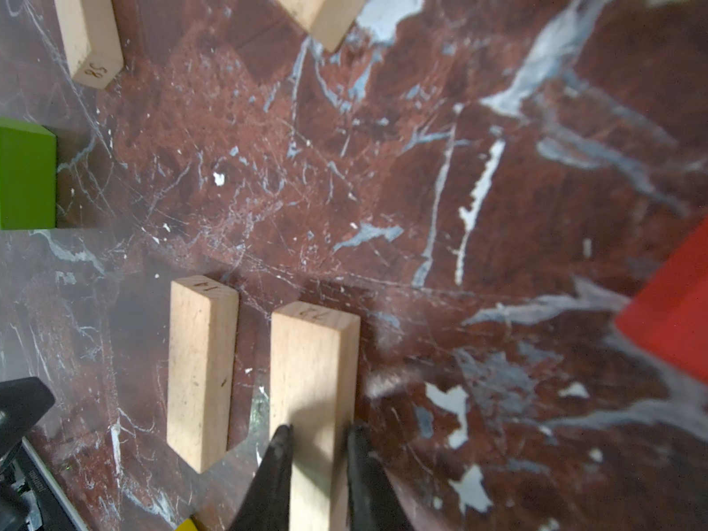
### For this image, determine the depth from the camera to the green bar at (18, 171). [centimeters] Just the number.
16.0

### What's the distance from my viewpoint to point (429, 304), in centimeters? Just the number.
8.6

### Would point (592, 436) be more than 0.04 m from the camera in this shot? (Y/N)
Y

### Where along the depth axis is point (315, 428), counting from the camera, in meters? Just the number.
0.089

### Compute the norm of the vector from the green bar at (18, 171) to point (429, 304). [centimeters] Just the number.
24.8

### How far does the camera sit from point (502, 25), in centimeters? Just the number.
7.2

